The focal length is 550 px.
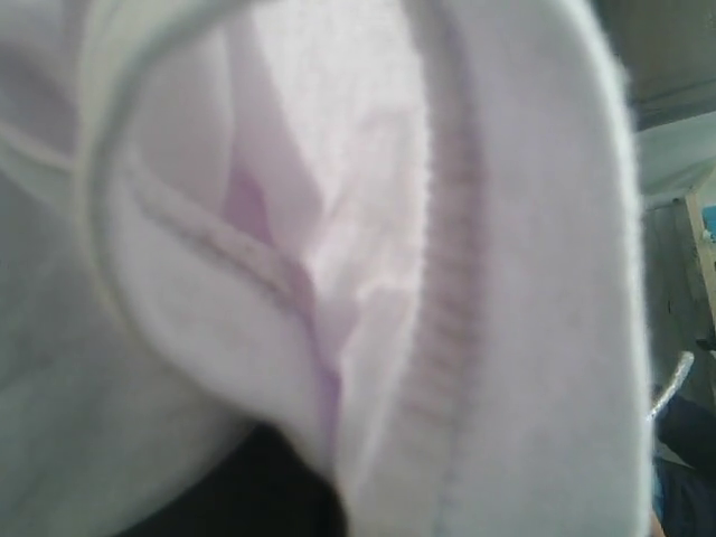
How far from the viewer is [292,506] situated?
2.51 inches

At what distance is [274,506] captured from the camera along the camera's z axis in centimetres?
6.4

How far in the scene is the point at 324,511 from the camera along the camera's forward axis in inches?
2.45
